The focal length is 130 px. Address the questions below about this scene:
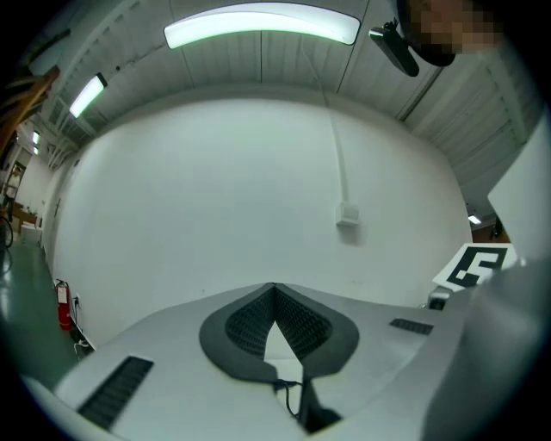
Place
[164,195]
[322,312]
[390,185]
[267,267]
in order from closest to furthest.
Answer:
[322,312] → [267,267] → [164,195] → [390,185]

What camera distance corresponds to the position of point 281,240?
469 millimetres

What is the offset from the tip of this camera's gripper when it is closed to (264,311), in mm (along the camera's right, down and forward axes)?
(-16, 17, -22)

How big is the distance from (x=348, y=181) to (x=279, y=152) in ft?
1.165

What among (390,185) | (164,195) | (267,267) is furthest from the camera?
(390,185)

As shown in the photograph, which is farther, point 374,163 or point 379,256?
point 374,163

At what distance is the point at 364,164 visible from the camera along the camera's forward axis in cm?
59.7

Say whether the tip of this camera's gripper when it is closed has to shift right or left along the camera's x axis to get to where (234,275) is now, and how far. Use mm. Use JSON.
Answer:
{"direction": "left", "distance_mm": 151}

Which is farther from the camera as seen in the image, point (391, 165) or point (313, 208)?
point (391, 165)

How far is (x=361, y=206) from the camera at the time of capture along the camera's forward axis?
1.726 feet

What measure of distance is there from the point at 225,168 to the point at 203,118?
1.657ft

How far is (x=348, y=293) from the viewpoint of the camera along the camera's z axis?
0.424 meters

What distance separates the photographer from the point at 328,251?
46.5 centimetres

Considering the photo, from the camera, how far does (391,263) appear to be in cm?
46.0

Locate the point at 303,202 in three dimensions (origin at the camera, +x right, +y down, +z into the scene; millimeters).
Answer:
(113, -72, 514)

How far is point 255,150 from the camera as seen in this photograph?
0.580 meters

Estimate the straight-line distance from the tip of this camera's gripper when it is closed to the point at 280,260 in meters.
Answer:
0.351

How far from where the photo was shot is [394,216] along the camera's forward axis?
52.5 cm

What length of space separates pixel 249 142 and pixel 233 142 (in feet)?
0.267

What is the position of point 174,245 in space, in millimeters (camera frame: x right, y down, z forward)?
(-406, 102, 443)

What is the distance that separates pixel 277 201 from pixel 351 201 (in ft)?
1.086

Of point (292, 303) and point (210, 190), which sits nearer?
point (292, 303)

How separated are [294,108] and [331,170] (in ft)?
1.762

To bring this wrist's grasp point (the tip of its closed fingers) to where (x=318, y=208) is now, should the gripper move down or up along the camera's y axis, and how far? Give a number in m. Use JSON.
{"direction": "up", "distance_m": 0.105}

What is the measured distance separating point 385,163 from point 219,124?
3.387 ft

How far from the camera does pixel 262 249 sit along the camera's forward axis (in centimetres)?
45.8

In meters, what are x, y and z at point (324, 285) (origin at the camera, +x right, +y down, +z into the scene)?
(0.178, 0.237, 0.430)
